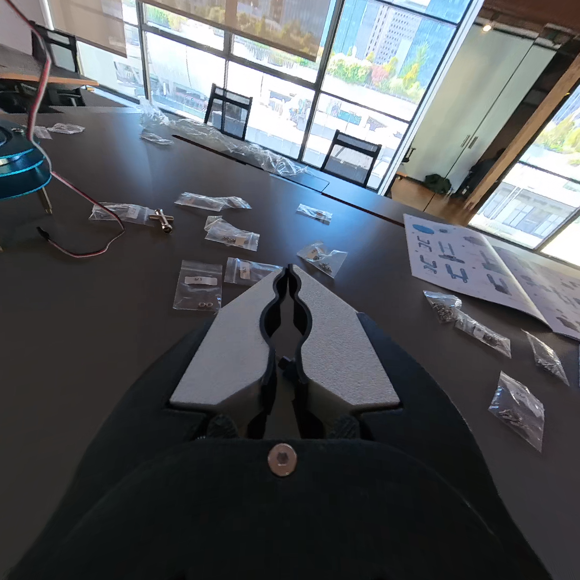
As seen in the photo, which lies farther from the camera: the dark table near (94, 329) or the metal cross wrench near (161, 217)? the metal cross wrench
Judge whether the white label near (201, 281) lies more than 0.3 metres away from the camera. nope
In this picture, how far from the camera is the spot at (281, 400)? around 0.172 metres
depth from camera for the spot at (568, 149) around 2.563 metres
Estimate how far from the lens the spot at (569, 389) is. around 0.260 metres
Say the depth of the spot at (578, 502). around 0.172 metres
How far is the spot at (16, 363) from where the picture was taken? around 0.147 metres
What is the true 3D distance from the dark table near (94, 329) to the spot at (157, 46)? around 4.718 metres
